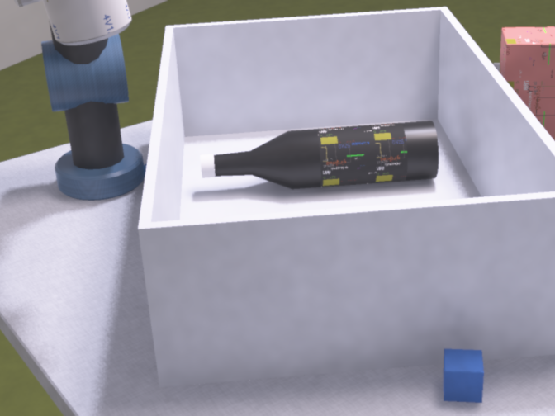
Q1. the depth at the surface at (183, 255) in inches? Just the number.
A1. 32.9

Q2. Depth reading at the block at (462, 375) in inches? Just the number.
A2. 33.2

Q3. If you measured from the camera, how much farther would the surface at (443, 125) be than the surface at (416, 256) in inches? Just the number.
A3. 21.3

Q4. Checking: how far is the bottle at (336, 156) from my camera right now in inches? Just the number.
A4. 47.3

Q5. The surface at (17, 239) is how far from the camera in inches? Just the number.
A5. 46.1

Q6. What is the distance between the camera and the surface at (424, 156) in inches? Just the number.
A6. 47.5

